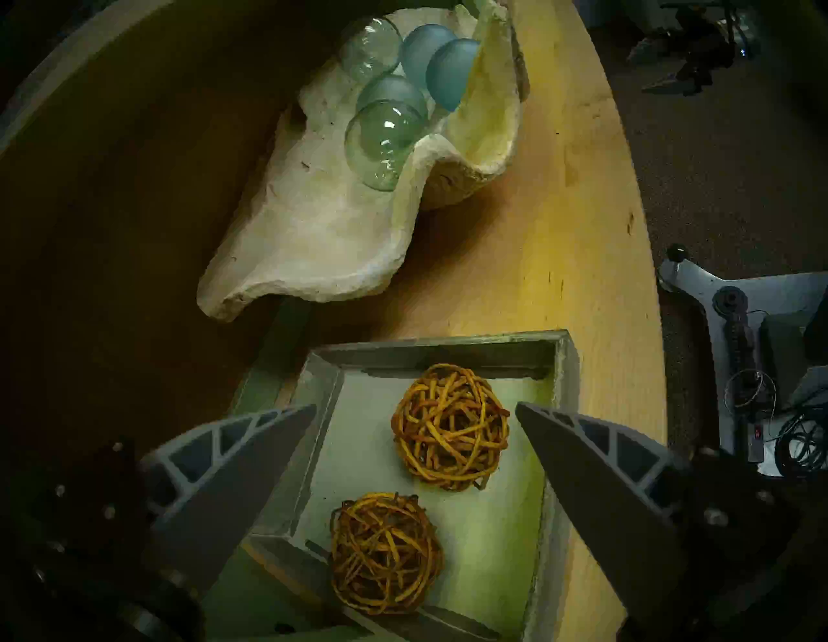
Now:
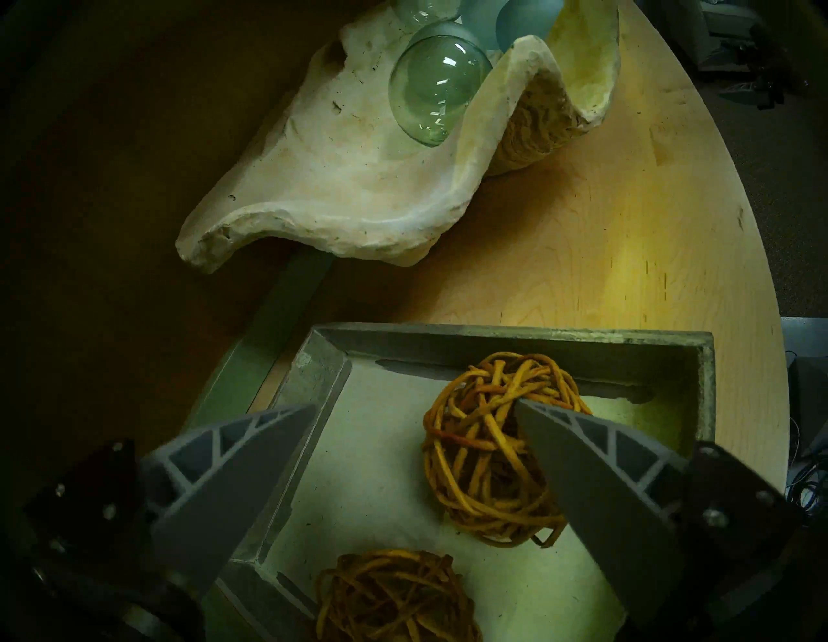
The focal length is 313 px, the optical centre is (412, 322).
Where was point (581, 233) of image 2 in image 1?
[504, 253]
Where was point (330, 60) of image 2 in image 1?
[294, 121]
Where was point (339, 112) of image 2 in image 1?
[308, 169]
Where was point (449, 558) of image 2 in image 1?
[415, 497]
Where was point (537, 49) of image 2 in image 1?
[432, 146]
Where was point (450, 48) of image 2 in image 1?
[388, 113]
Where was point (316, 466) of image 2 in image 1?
[326, 454]
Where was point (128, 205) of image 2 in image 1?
[147, 272]
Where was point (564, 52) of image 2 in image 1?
[475, 108]
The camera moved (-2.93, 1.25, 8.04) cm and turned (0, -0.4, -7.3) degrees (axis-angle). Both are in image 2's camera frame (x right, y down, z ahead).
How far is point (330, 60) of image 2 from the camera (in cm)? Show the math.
Match in image 1: (294, 121)
Lens distortion: too large to triangulate
Estimated depth ≈ 33.6 cm
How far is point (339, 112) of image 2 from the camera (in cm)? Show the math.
Match in image 1: (308, 169)
Lens distortion: too large to triangulate
Estimated depth ≈ 33.0 cm
